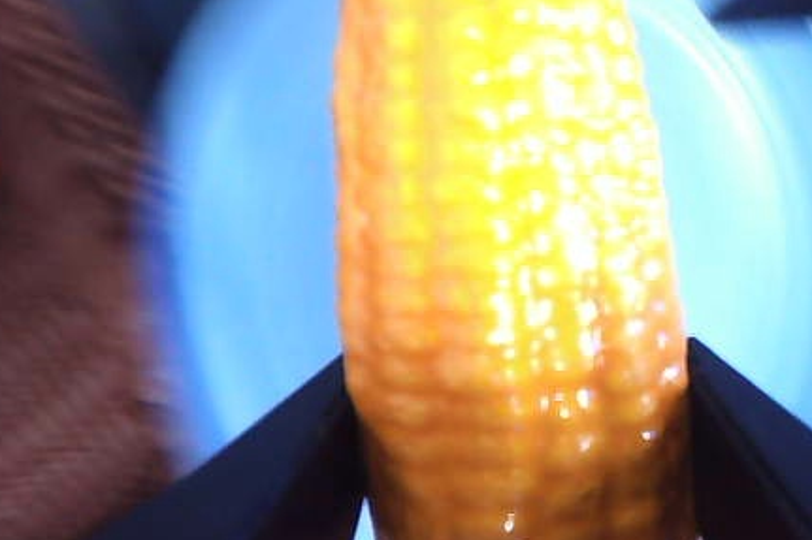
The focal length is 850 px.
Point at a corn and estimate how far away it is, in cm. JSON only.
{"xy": [511, 311], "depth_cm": 8.7}
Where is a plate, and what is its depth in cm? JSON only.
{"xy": [775, 207], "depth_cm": 33.9}
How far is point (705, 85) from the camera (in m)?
0.30
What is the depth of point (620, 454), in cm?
9.0
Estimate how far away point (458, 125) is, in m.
0.09
